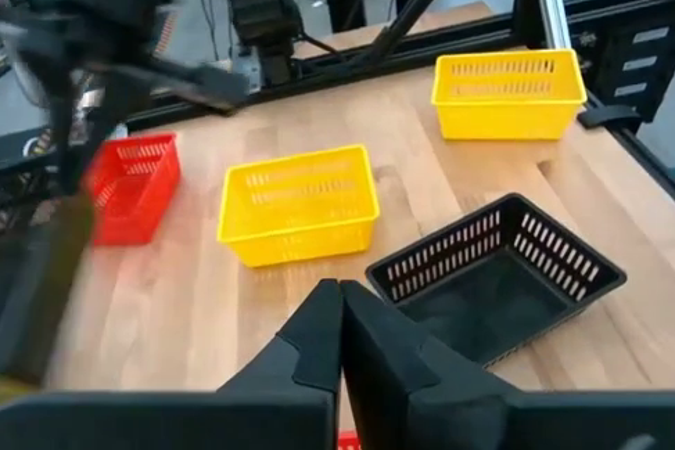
Question: After going 400 millimetres forward, am I still short of the black basket seen at (502, 276)?
Answer: no

Question: Please report the left/right offset of the black basket seen at (502, 276) from the gripper. No need to be exact.
Answer: right 170 millimetres

Question: How far in front of the tool tip does the yellow basket seen at (298, 209) sit along the tool axis, ignoring sideways offset? No need to be exact.
Answer: 384 millimetres

Question: Operator check: the yellow basket seen at (298, 209) left or right of TCP?
Answer: left

